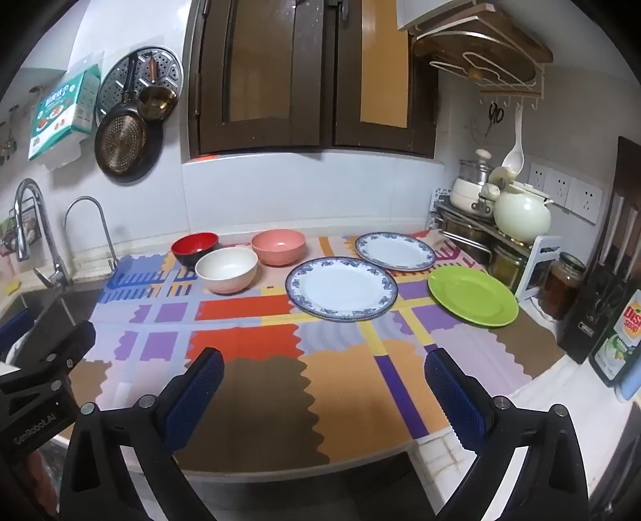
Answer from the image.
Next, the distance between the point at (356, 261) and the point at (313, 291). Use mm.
142 mm or so.

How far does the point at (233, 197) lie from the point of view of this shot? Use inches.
22.5 in from the camera.

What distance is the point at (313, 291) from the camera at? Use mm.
The depth is 462 mm.

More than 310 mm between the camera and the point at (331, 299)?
Yes.

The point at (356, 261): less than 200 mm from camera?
No.

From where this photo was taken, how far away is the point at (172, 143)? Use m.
Maybe 0.454 m.

